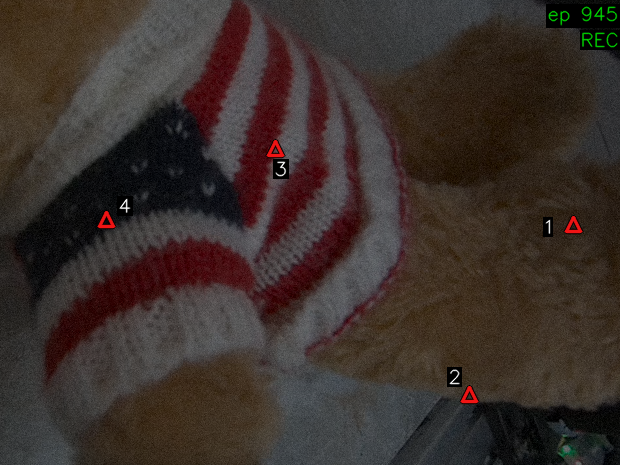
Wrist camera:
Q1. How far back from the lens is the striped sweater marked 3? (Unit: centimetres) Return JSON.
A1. {"answer_cm": 10.6}

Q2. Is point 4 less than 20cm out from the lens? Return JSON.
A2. {"answer": true}

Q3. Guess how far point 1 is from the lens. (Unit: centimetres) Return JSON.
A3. {"answer_cm": 14.2}

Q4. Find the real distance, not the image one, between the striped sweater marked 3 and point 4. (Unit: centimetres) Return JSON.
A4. {"answer_cm": 4.5}

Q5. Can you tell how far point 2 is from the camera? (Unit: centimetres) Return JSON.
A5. {"answer_cm": 14.6}

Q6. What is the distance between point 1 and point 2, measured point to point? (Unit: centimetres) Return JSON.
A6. {"answer_cm": 5.1}

